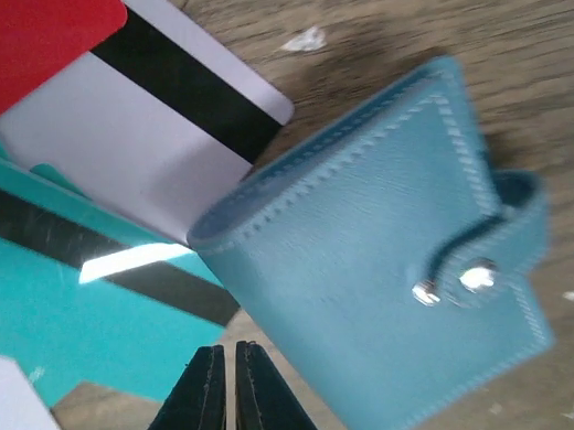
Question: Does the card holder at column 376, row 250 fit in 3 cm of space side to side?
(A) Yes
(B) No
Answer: B

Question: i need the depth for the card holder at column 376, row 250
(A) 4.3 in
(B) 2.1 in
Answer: A

